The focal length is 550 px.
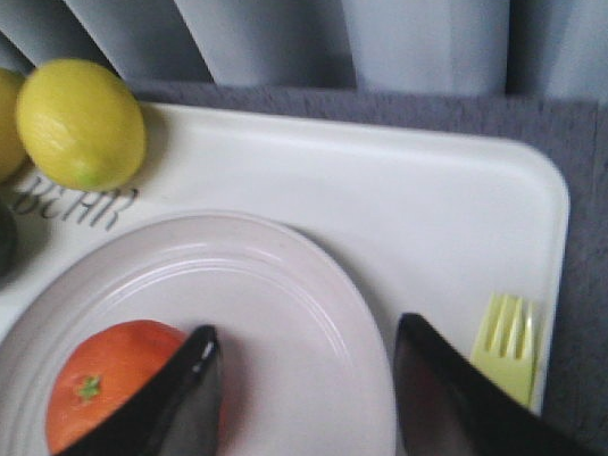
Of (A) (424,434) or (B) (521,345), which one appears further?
(B) (521,345)

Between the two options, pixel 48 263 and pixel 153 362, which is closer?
pixel 153 362

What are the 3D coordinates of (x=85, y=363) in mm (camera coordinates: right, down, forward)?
(-82, 51, 214)

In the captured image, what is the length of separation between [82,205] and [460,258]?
22.4 cm

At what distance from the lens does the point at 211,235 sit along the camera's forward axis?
298mm

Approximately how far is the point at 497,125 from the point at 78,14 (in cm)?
26.4

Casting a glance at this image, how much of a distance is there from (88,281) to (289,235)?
114 mm

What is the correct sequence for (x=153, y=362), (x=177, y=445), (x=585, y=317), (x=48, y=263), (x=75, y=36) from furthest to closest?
(x=75, y=36), (x=48, y=263), (x=585, y=317), (x=153, y=362), (x=177, y=445)

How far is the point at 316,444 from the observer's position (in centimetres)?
23.5

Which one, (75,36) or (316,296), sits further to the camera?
(75,36)

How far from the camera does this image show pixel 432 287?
256mm

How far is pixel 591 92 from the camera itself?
0.912 feet

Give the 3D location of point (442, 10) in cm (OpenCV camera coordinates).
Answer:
(6.5, -10.2, 25.8)

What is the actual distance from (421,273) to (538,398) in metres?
0.07

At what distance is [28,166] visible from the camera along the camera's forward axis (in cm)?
36.2

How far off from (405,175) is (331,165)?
1.63 inches

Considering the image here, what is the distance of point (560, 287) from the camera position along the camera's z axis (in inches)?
9.57

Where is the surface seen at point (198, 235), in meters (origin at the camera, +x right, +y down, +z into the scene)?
(-0.057, 0.004, 0.301)

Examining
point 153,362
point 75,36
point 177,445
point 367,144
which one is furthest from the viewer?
point 75,36

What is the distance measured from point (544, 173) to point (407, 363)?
0.19 metres

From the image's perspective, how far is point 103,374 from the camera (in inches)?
8.14

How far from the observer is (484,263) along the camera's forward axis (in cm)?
25.4

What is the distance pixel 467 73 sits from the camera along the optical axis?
288 millimetres
